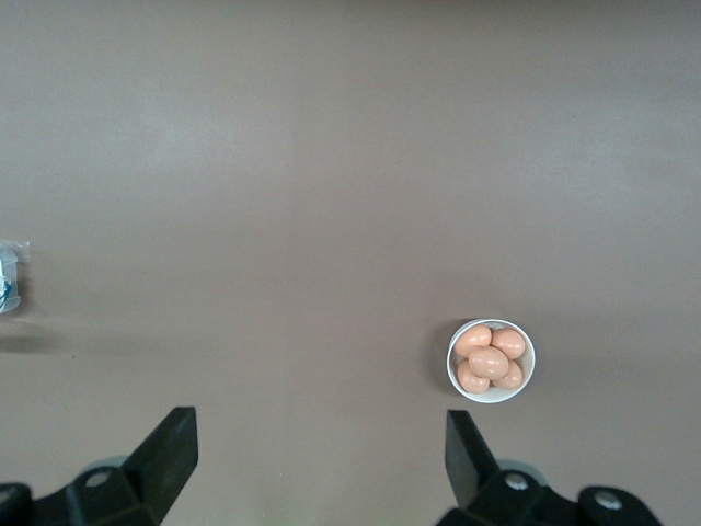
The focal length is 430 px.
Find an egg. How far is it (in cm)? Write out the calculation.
Pixel: (487, 361)
Opposite edges: (469, 363), (507, 363)
Span in pixels = 507 - 469 = 38 px
True span ≈ 4.9 cm
Depth = focal length · true span / span in pixels = 430 · 4.9 / 38 = 55.4 cm
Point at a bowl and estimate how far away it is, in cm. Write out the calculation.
Pixel: (495, 395)
Opposite edges: (447, 361), (535, 361)
Span in pixels = 535 - 447 = 88 px
True span ≈ 11.7 cm
Depth = focal length · true span / span in pixels = 430 · 11.7 / 88 = 57.2 cm
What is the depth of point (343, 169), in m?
0.581
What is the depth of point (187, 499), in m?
0.660
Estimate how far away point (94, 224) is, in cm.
60.1
